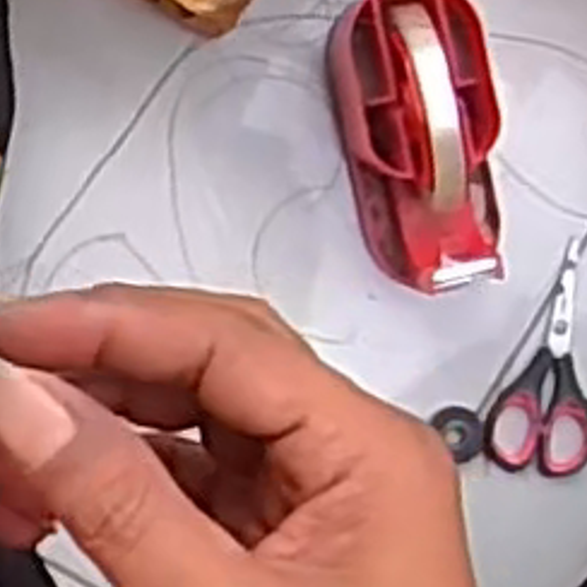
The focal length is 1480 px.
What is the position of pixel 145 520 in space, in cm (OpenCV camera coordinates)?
(-2.9, 4.4, 29.9)

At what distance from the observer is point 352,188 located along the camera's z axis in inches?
29.42

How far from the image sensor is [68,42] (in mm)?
729

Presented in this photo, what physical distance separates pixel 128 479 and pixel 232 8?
461mm

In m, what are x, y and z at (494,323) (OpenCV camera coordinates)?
(0.104, 0.016, 0.762)

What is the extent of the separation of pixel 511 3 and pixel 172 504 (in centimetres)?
51.2

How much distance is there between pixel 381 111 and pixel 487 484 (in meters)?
0.214

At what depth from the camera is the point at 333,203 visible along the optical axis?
0.754 metres

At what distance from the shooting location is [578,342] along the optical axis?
768 mm

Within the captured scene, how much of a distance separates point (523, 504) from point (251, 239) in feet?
0.647

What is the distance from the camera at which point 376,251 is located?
74.9 cm

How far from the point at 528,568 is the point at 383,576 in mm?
487

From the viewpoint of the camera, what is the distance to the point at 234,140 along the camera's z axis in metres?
0.749

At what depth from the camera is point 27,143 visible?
2.384 feet

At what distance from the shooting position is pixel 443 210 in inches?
27.12

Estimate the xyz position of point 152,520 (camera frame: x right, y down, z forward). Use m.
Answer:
(-0.027, 0.044, 0.299)

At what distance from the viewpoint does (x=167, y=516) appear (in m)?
0.301
